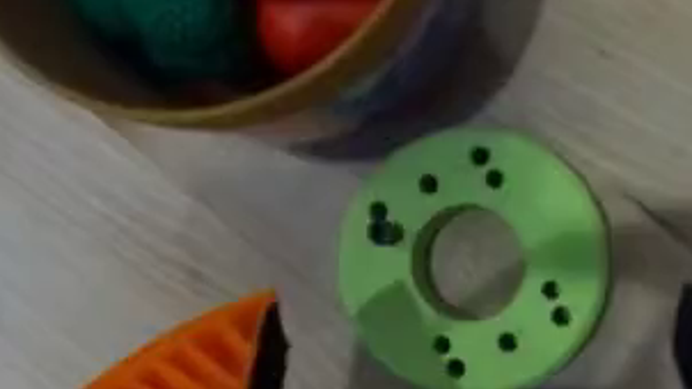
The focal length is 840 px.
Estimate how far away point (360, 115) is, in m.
0.254
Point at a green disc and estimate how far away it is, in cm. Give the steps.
Pixel: (461, 170)
Endpoints: (340, 263), (608, 263)
Span in the image = 608 − 340 = 268 px
Real span ≈ 8.8 cm
Distance from the camera = focal length × real span ÷ span in the image = 840 × 8.8 ÷ 268 = 27.6 cm
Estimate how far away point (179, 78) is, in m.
0.282
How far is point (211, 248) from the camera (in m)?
0.307
